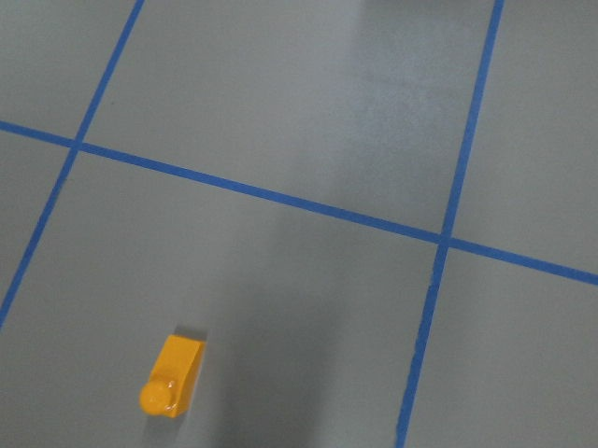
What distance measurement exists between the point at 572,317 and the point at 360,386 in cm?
20.5

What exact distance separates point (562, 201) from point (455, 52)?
7.49 inches

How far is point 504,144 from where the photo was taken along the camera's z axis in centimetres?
43.8

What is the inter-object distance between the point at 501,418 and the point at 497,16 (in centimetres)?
41.1

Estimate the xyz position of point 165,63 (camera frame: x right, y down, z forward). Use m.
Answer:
(-0.151, -0.179, 0.487)

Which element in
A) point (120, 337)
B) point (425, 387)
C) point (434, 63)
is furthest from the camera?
point (434, 63)

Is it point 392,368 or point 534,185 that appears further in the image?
point 534,185

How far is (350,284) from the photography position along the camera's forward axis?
1.363 feet

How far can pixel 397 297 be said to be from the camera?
410 millimetres

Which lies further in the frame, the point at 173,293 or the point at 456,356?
the point at 173,293

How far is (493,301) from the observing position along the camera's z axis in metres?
0.40

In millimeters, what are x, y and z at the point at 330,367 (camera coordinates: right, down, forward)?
(28, 134, 399)

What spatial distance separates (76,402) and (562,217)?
49.7cm

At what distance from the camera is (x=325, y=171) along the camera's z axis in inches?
17.47

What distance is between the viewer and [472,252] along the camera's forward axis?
16.32 inches

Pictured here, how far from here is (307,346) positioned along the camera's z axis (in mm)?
405

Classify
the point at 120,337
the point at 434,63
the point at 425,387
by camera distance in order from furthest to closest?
1. the point at 434,63
2. the point at 120,337
3. the point at 425,387

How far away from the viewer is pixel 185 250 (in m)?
0.43

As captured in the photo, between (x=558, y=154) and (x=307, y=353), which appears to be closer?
(x=307, y=353)

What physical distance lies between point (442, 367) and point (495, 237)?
0.438ft

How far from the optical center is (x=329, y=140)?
1.481 feet

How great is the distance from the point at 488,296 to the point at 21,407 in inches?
17.88

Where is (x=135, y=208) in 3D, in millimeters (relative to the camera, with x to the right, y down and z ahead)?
(-171, -15, 449)
